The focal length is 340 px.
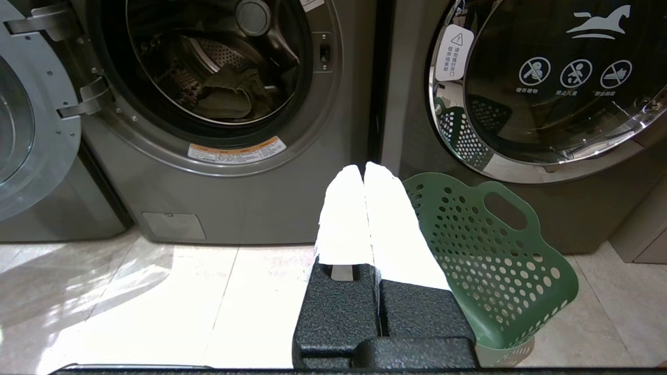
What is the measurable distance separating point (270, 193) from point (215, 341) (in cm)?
39.3

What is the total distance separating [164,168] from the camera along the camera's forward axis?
2.744 ft

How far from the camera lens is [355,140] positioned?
0.802 metres

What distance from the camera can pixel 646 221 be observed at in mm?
931

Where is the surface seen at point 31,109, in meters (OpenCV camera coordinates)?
(-0.564, -0.144, 0.636)

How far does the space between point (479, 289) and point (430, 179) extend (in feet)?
1.013

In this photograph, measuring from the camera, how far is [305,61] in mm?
696

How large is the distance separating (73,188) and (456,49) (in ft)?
3.317

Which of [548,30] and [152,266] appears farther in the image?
[152,266]

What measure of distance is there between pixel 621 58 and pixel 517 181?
30.0 centimetres

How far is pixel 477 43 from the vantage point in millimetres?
599

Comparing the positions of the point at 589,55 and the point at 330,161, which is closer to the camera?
the point at 589,55

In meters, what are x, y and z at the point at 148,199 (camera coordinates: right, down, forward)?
(-0.493, 0.036, 0.914)

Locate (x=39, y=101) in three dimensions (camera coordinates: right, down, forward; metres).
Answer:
(-0.549, -0.159, 0.635)

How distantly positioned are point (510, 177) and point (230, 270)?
2.594ft

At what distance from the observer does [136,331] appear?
85.2cm

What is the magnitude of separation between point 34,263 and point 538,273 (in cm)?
136.2

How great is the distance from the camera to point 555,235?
94.4cm

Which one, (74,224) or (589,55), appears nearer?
(589,55)

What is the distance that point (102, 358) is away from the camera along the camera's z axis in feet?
2.613

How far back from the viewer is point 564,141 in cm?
73.3
